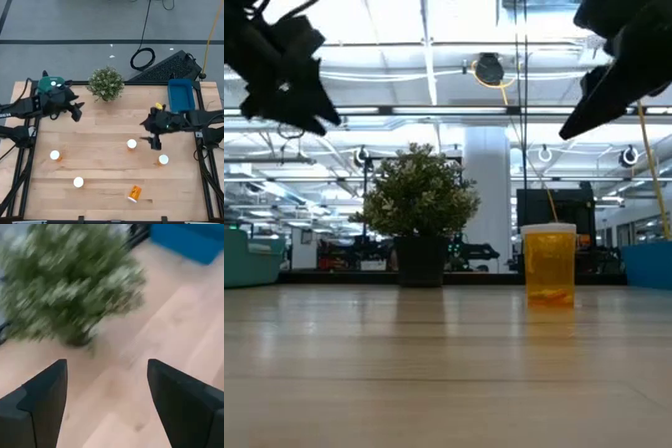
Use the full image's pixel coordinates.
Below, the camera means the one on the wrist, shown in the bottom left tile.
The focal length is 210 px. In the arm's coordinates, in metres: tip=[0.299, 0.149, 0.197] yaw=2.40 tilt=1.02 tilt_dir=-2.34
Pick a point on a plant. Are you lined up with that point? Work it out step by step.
Plant: pixel (68, 275)
Where the gripper would land if lowered vertically: (91, 446)
Gap right in the image ≈ -0.030 m
Gap up in the image ≈ 0.120 m
Image right, in the arm's axes = (cos(yaw), sin(yaw)) = (cos(2.40), sin(2.40)) = (-0.737, 0.675)
Image up, in the arm's axes = (-sin(yaw), cos(yaw)) = (-0.675, -0.737)
Move = gap right × image right + gap up × image up = -0.030 × (-0.737, 0.675) + 0.120 × (-0.675, -0.737) = (-0.059, -0.109) m
Target = tip + move = (0.299, 0.149) + (-0.059, -0.109) = (0.240, 0.040) m
Distance to move = √((-0.059)² + (-0.109)²) = 0.124 m
Lined up (within 0.02 m)? 0.124 ≥ 0.02, so no
